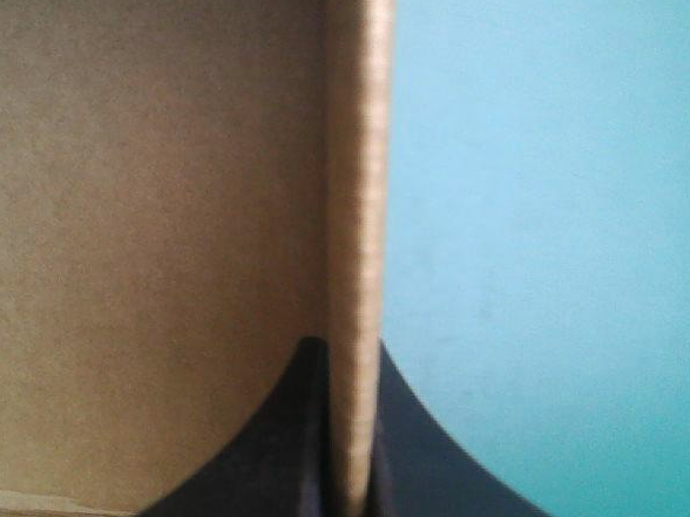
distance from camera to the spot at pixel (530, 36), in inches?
11 inches
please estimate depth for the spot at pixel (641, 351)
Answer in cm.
31 centimetres
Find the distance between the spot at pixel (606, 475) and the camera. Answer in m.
0.31 metres
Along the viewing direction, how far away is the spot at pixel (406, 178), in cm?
28 centimetres
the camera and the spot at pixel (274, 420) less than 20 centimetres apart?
yes
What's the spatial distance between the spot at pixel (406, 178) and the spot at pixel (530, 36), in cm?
9 centimetres
